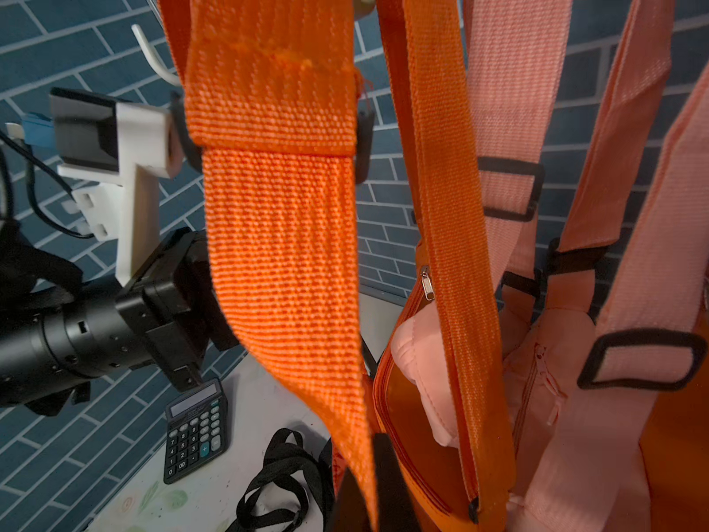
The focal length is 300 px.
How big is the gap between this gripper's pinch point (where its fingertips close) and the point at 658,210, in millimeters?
129

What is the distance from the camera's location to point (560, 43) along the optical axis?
0.130 metres

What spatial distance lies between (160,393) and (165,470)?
150mm

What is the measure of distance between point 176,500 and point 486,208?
642 millimetres

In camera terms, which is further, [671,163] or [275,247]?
[671,163]

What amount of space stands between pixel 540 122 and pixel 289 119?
135 mm

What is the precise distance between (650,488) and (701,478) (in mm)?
41

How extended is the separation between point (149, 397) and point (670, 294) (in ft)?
2.563

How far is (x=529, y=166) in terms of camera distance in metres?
0.153

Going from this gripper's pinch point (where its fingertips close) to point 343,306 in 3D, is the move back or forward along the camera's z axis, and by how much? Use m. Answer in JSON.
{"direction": "back", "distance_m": 0.029}

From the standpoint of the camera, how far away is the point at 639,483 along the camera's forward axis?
0.245m

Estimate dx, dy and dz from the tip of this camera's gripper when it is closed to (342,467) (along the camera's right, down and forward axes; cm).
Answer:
(-1.1, 6.2, 8.7)

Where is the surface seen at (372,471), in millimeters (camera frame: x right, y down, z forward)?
(4, 41, 62)

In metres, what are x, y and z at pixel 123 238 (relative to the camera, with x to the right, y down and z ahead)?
(-0.125, -0.013, 0.166)

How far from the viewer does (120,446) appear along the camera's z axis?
23.43 inches

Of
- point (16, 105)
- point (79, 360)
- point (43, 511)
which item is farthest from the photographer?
point (43, 511)

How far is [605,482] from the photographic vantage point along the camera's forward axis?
14.3cm

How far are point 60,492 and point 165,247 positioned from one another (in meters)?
0.663

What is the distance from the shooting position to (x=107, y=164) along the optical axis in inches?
6.16

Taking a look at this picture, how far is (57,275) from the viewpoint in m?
0.163

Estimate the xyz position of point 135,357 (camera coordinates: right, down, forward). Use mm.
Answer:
(-131, 51, 182)

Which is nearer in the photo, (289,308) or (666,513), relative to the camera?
(289,308)

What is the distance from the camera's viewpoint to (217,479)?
0.503 metres

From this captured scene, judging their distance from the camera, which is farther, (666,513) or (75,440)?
(75,440)

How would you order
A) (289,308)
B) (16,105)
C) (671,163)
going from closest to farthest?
(289,308)
(671,163)
(16,105)

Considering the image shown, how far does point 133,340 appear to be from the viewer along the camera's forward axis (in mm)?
174

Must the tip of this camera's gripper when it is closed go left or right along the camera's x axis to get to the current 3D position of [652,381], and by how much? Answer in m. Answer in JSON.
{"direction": "right", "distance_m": 0.125}
